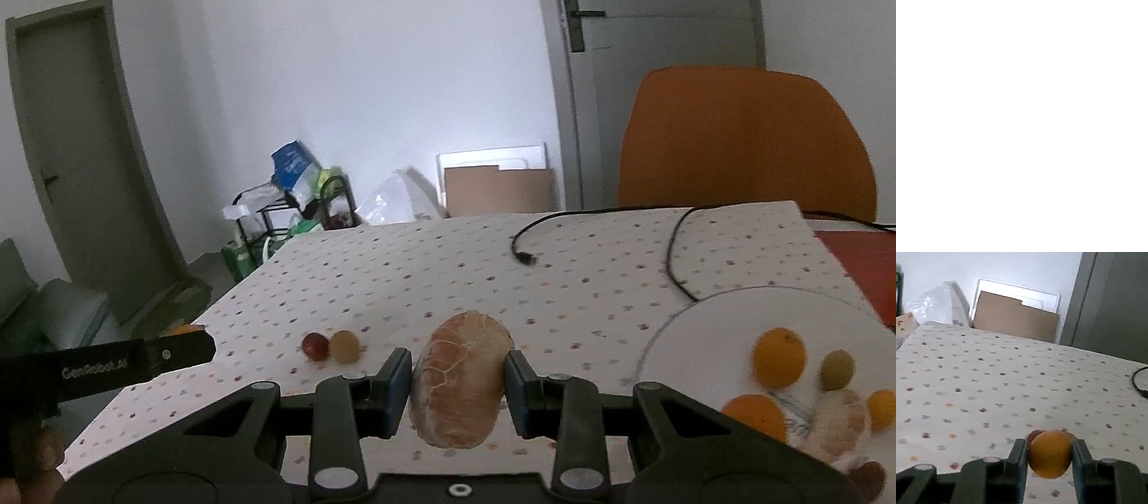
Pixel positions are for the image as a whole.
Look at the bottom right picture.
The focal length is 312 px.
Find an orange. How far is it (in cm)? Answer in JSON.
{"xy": [1050, 454], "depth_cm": 14.5}
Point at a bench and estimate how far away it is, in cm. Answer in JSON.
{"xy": [971, 378], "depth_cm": 38.8}
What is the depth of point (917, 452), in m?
0.26
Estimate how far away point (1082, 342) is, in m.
1.83
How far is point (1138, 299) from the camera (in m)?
1.69
